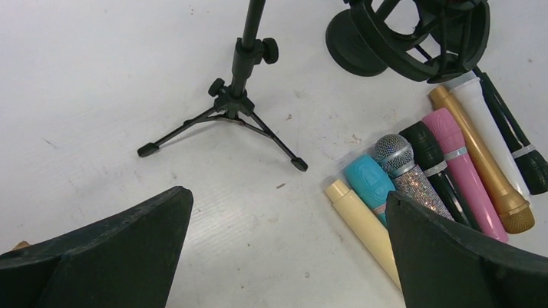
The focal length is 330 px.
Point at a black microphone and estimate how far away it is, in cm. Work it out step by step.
Pixel: (533, 167)
Endpoints: (487, 74), (546, 191)
Span in pixels = sqrt((546 - 487)^2 + (191 - 74)^2) = 131 px
Actual span: about 19.6 cm
Depth = focal length * actual span / span in pixels = 330 * 19.6 / 131 = 49.4 cm
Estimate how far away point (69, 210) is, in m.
0.343
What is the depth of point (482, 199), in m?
0.449
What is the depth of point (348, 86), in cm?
47.8
